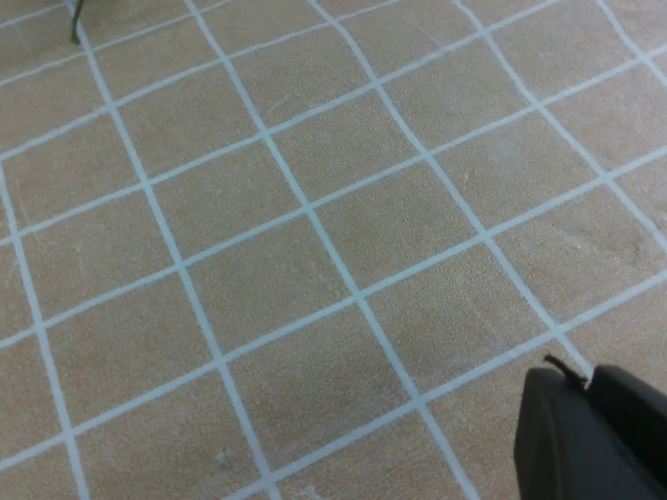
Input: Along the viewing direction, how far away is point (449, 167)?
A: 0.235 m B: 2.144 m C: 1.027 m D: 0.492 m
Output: A
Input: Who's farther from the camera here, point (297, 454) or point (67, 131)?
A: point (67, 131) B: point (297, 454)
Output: A
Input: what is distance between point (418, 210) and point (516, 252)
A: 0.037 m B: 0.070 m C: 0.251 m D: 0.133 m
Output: A
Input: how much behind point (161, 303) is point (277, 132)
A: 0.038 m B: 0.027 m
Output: A
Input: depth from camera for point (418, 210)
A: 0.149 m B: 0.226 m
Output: B
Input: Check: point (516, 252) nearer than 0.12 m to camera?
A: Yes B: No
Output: B
